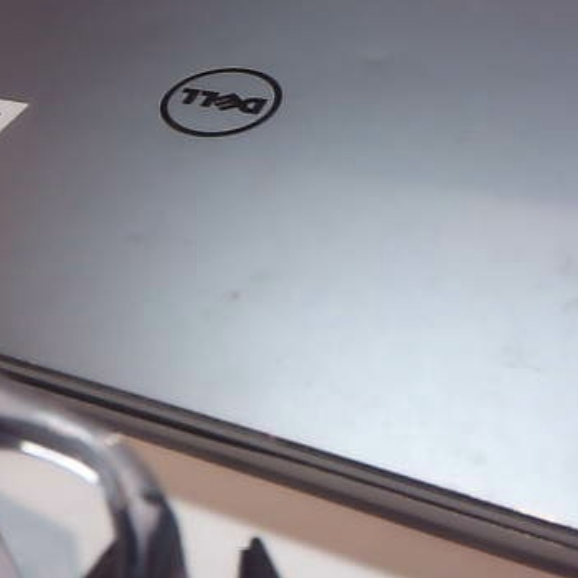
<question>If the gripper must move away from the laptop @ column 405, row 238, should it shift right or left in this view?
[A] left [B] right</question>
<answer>[A] left</answer>
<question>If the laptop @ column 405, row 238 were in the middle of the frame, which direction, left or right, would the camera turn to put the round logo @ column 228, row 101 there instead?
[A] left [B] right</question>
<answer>[A] left</answer>
